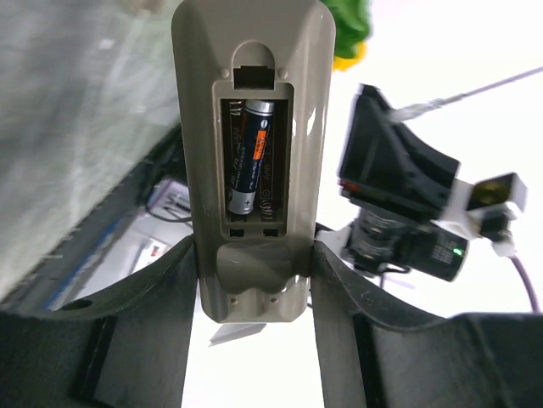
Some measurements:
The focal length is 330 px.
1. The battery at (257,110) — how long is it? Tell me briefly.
Taking its longest dimension, the battery at (257,110) measures about 43 millimetres.
